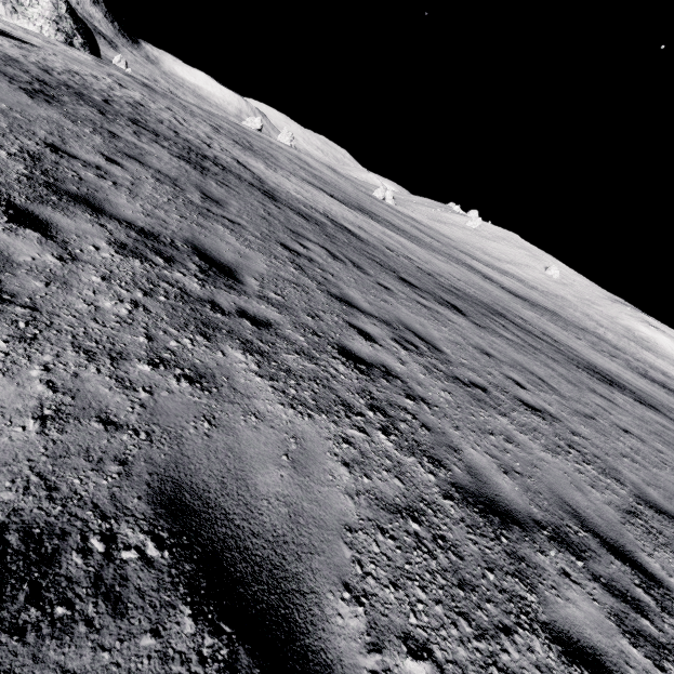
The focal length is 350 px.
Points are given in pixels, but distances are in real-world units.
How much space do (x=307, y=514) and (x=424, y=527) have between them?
96 cm

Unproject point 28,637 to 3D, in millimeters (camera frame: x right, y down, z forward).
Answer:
(-1027, 1001, 1146)

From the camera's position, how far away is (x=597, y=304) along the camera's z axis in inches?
2954

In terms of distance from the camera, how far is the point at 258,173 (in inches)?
688

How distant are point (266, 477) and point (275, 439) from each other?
13.9 inches

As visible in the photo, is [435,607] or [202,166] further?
[202,166]

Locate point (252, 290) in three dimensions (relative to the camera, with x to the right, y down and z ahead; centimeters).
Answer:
(-113, -63, 466)

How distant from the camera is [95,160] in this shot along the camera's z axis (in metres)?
6.11

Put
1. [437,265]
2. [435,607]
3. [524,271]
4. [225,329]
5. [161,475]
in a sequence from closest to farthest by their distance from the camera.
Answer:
[161,475], [435,607], [225,329], [437,265], [524,271]

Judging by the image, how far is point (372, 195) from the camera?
8007 cm

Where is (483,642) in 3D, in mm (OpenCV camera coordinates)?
(835, 1746, 1959)

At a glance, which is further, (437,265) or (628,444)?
(437,265)

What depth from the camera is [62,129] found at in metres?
6.76

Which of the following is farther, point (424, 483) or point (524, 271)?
point (524, 271)

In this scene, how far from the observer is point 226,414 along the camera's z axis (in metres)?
2.47

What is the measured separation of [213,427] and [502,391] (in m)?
5.72

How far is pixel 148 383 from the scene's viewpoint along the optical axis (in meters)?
2.35

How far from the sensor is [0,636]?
3.67ft

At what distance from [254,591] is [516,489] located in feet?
10.2

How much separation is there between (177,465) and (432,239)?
52.5 m

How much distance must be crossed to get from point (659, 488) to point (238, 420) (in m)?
7.59

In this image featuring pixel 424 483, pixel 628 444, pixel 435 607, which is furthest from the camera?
pixel 628 444

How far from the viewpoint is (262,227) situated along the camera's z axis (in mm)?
8098
